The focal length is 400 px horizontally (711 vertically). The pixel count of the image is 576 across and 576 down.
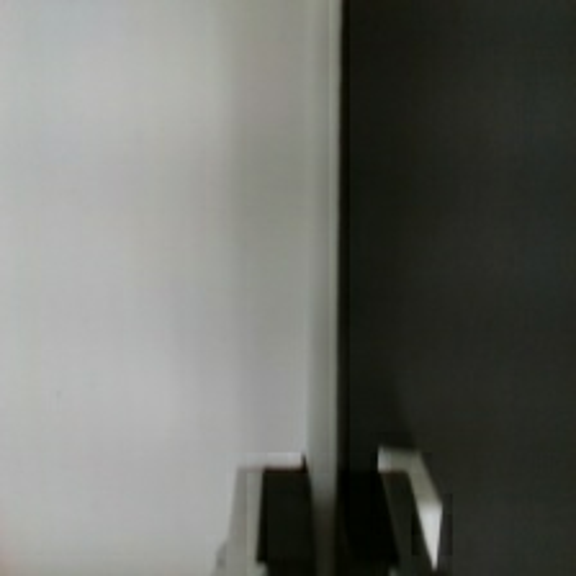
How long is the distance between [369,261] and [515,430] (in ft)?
0.303

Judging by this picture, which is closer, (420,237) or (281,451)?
(281,451)

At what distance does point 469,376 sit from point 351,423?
6.0 centimetres

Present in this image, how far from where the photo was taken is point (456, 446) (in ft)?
0.683

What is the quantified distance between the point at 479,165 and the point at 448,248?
25 mm

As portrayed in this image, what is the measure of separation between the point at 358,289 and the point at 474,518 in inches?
3.73

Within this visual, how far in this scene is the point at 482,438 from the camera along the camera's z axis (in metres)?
0.208

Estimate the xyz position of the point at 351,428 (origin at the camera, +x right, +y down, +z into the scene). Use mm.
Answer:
(30, 41, 205)

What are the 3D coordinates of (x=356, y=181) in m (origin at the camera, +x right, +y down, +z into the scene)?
(0.030, -0.027, 0.189)

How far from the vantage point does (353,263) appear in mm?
194

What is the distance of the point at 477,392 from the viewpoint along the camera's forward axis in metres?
0.205

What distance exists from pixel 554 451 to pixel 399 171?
11.8 centimetres

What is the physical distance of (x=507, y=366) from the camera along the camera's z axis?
20.4 centimetres

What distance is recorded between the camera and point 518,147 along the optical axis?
189 mm

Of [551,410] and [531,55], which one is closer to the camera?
[531,55]

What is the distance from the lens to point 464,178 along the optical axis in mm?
190

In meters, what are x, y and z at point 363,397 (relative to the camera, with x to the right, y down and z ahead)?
(0.036, 0.032, 0.203)

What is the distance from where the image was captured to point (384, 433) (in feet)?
0.676

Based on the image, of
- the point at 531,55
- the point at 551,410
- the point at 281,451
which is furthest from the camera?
the point at 551,410

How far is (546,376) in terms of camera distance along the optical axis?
0.205 m

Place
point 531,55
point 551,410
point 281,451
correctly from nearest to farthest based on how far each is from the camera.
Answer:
point 281,451
point 531,55
point 551,410

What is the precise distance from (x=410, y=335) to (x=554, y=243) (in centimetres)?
7.3

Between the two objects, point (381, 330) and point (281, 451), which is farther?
point (381, 330)
